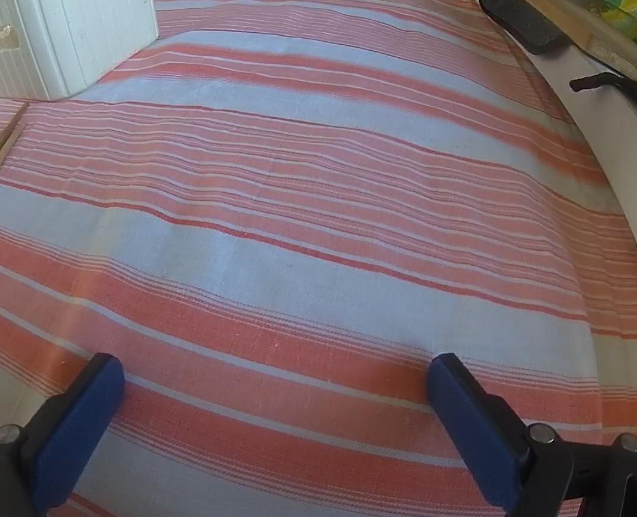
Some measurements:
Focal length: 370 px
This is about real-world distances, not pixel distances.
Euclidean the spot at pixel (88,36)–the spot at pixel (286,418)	25.8 cm
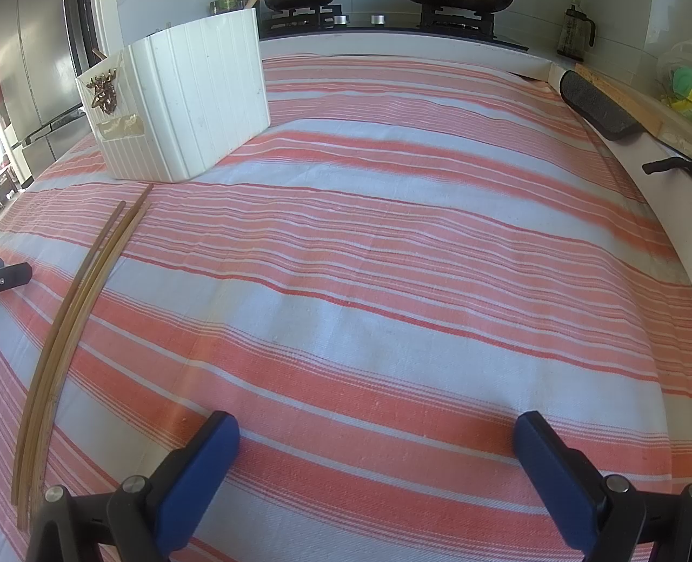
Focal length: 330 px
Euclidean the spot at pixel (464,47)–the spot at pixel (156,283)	62.8 cm
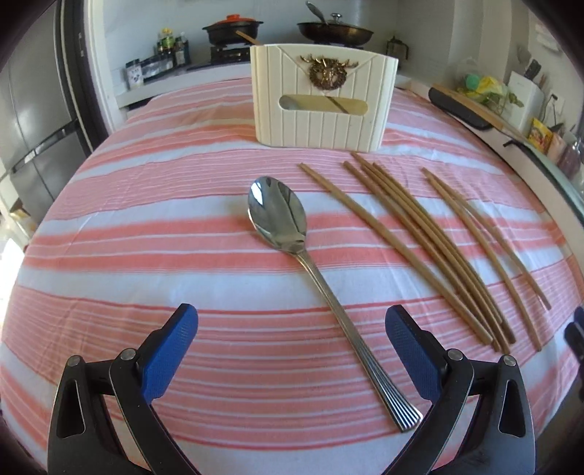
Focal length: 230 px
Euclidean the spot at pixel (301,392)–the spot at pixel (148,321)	10.5 cm
